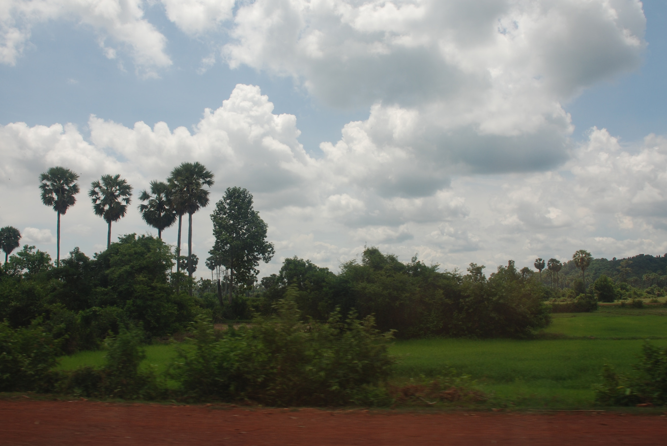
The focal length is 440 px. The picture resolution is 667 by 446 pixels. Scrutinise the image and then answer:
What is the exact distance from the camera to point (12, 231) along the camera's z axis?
77732mm

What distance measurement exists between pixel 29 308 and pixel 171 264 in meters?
9.77

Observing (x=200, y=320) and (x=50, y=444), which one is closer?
(x=50, y=444)

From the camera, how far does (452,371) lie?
13.5m

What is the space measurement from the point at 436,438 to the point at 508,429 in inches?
60.1

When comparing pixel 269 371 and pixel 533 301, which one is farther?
pixel 533 301

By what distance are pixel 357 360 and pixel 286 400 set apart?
1948mm

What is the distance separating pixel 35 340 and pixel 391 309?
25213mm

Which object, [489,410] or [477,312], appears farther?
[477,312]

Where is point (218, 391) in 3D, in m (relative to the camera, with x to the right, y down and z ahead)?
(-2.87, 4.20, 11.17)

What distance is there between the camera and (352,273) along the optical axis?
1423 inches

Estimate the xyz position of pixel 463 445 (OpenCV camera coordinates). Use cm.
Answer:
(201, 346, 707)

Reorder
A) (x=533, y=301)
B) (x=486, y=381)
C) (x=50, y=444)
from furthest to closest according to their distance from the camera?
(x=533, y=301)
(x=486, y=381)
(x=50, y=444)

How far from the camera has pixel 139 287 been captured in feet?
108

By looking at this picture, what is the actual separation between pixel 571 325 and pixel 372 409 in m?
36.3

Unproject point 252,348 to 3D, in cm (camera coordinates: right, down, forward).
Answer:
(-206, 319, 1139)

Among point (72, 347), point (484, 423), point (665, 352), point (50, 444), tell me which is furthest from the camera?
point (72, 347)

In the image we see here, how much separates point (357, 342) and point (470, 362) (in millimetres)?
10871

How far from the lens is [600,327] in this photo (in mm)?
36857

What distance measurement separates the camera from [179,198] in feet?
146

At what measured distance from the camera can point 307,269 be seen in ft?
137

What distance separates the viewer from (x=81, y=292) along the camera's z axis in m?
35.8

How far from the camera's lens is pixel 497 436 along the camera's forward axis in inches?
297
